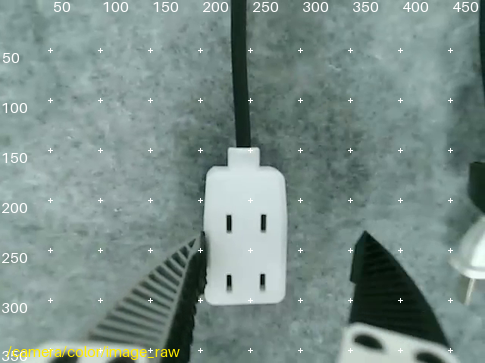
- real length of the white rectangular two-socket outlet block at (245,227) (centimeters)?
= 5.6
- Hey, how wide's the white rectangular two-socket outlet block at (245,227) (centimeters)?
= 3.0
